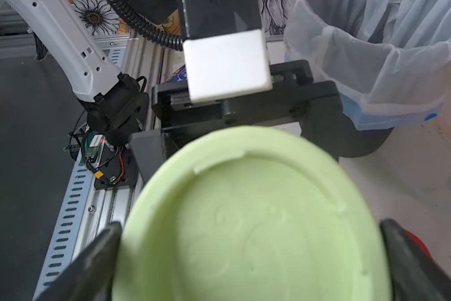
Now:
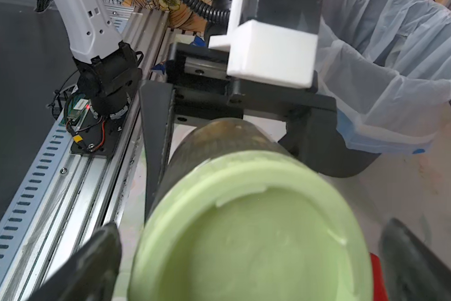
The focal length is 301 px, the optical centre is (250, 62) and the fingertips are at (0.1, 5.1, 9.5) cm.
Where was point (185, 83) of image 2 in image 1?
[182, 121]
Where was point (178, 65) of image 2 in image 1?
[164, 106]
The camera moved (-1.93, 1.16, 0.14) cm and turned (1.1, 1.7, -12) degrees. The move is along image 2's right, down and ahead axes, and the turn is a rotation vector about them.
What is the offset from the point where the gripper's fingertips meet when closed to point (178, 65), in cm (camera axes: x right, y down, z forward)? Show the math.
In image 1: (164, 106)
Lens distortion: small
Without the rotation = (164, 106) rotated by (-1.1, -1.7, 12) degrees = (146, 92)
Shift in x = 146 − 178 = -32 px
Pixels from centre = 146 − 250 = -104 px
Depth = (focal length × move right − pixels from centre × move ahead) / shift = (301 × (-1.93) − (-104) × 0.14) / (-32) = (-580.93 − (-14.56)) / (-32) = -566.37 / (-32) = 17.7 cm
Right of the camera = (x − centre x) × depth / focal length = (178 − 250) × 17.7 / 301 = -4.2 cm
Down from the camera = (y − centre y) × depth / focal length = (65 − 62) × 17.7 / 301 = 0.2 cm
Offset = (right, down, depth) − fingertips = (-4.2, 0.2, 17.7) − (0.1, 5.1, 9.5) = (-4.3, -4.9, 8.2) cm
Would closing now pinch that exact spot? no
